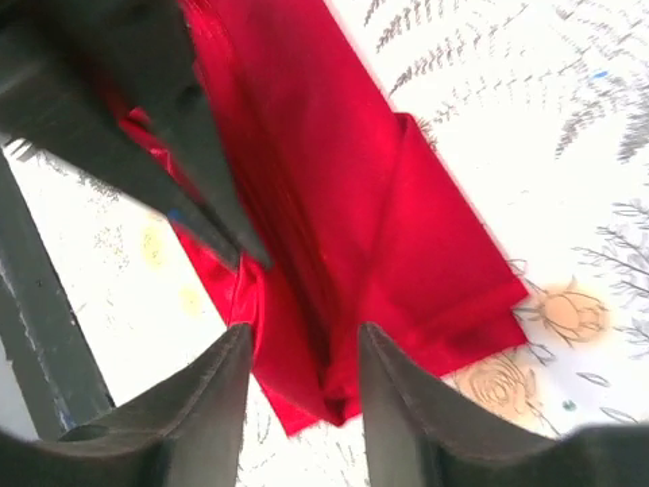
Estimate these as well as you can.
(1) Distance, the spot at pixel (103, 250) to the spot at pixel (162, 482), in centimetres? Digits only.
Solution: 30.9
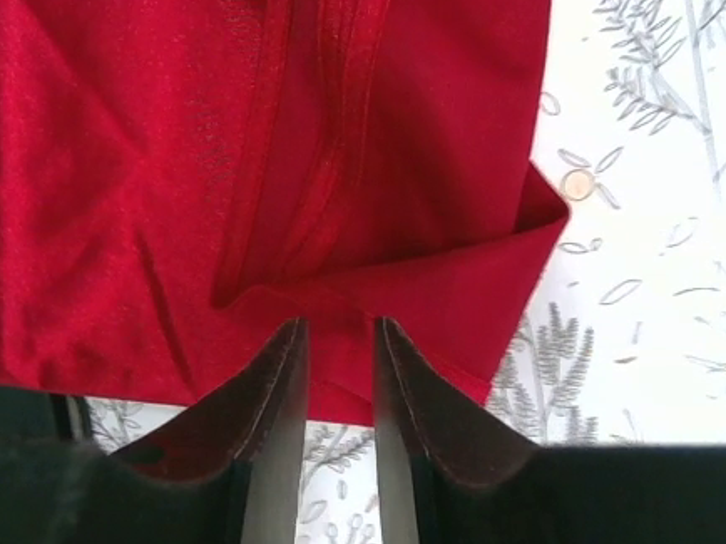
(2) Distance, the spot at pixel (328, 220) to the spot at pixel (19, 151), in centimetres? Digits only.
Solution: 9.7
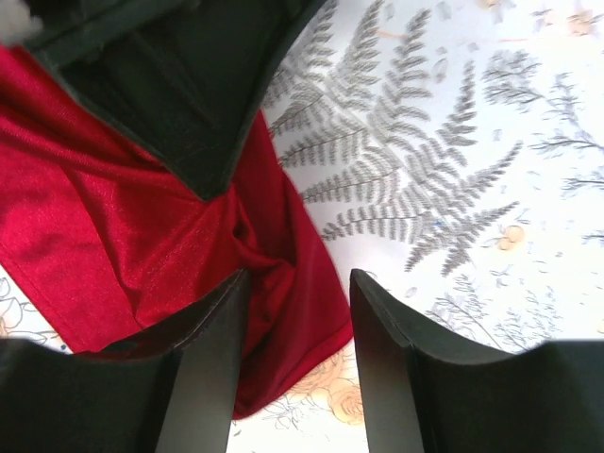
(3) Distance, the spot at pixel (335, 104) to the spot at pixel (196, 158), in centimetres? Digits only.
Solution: 6.5
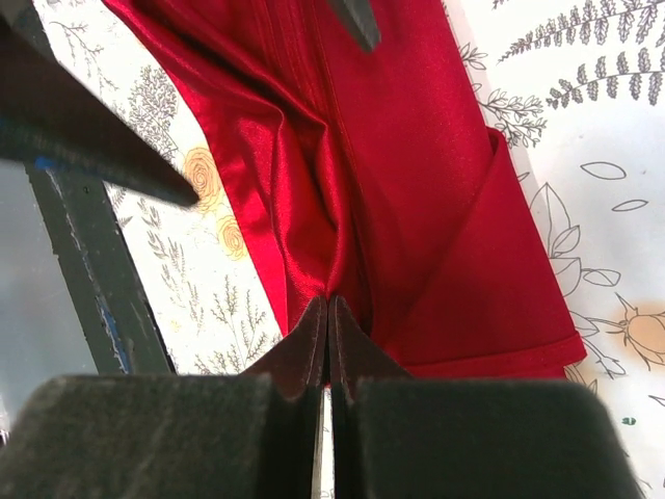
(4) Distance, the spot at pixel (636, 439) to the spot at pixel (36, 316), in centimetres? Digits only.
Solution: 54.2
